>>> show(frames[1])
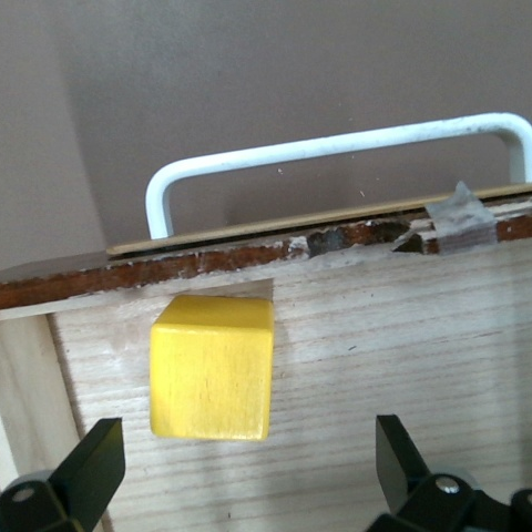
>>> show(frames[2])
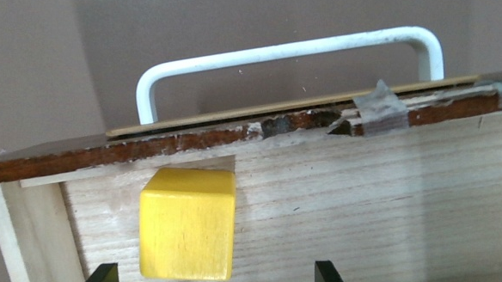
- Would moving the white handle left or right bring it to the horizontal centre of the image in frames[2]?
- Left
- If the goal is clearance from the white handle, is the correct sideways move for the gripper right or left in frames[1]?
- Left
